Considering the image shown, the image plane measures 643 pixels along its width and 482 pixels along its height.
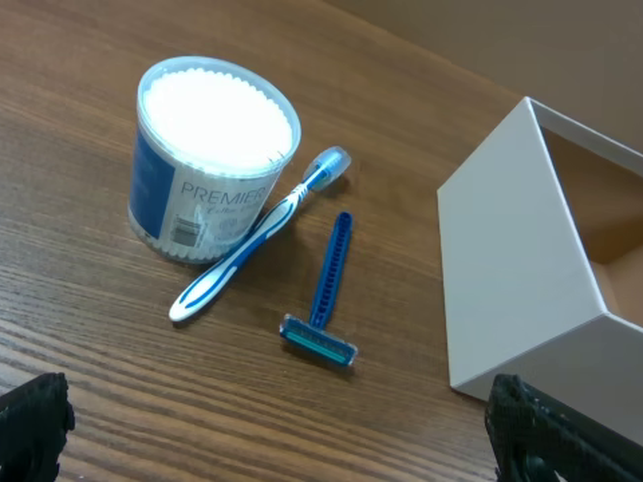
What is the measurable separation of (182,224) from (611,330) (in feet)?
0.666

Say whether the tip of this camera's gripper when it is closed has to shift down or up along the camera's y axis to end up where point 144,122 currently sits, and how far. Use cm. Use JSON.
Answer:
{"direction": "up", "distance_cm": 8.5}

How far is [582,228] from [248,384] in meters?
0.332

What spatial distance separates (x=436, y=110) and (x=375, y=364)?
0.326 meters

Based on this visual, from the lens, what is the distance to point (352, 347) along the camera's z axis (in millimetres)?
236

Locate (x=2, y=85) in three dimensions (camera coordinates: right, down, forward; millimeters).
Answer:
(-203, -100, 257)

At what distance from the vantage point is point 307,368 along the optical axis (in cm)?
23.6

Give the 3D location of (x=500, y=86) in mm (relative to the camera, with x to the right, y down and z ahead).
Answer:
(240, -209, 610)

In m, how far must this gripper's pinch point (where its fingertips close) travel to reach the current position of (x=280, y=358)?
0.141

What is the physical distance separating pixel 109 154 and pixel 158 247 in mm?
79

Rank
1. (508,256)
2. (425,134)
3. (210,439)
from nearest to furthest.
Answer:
1. (210,439)
2. (508,256)
3. (425,134)

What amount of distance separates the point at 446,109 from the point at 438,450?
374mm

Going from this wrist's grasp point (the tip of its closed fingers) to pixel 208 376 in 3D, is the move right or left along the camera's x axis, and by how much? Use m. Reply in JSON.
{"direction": "left", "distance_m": 0.046}

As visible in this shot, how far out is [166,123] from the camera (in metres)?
0.185

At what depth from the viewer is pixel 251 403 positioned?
0.692 ft

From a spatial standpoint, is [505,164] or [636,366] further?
[505,164]

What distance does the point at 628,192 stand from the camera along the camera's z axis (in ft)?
1.204

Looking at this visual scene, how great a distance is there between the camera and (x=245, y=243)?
25.1cm

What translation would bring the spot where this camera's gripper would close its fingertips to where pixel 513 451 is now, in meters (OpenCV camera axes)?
(0.048, 0.008, -0.006)

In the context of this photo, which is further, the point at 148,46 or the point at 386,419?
the point at 148,46

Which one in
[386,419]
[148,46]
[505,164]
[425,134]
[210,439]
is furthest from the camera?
[425,134]

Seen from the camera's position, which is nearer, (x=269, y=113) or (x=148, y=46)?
(x=269, y=113)

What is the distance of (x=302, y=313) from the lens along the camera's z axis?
0.836 ft

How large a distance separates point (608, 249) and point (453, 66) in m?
0.302

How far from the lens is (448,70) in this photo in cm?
56.7

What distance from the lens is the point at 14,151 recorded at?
0.233m

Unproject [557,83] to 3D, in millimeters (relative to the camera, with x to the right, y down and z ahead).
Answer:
(315, -211, 612)
